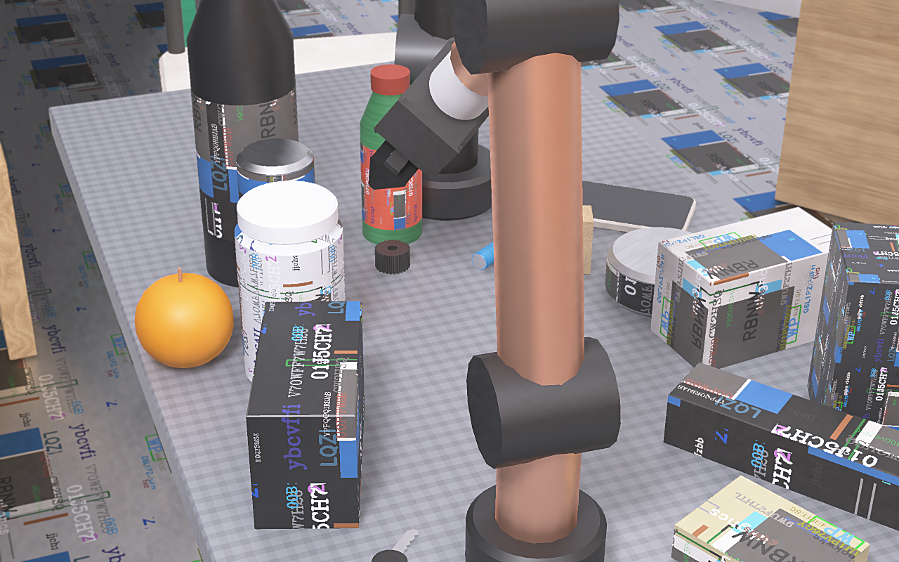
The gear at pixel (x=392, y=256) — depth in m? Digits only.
1.123
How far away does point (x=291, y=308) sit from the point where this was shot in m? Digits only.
0.928
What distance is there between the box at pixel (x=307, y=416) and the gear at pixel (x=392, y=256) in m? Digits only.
0.312
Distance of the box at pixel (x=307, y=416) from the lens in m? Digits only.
0.828
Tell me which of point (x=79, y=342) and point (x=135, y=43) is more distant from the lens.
point (x=135, y=43)
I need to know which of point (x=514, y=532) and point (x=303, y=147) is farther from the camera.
point (x=303, y=147)
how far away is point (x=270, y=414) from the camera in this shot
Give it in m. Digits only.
0.828
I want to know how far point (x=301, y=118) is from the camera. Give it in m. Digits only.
1.381
